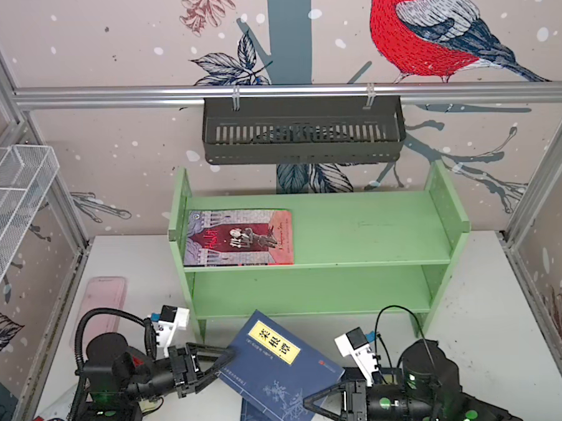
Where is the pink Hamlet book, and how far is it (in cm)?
(212, 238), 83.8 cm
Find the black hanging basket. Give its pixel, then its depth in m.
(255, 134), 1.073 m
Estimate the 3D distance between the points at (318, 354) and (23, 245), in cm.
55.3
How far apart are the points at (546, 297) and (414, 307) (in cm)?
42.7
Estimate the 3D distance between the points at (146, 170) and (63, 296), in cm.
39.2
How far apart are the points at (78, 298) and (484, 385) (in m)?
0.95
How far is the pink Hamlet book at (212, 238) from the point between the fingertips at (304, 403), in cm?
33.9
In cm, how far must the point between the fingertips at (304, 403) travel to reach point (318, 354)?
7.9
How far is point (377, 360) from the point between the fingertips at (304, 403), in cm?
13.1
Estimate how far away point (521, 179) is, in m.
1.14
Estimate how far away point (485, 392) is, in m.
0.95
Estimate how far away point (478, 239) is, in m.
1.22
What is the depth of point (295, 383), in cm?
72.6
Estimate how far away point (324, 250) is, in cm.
82.4
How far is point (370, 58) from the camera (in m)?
0.92
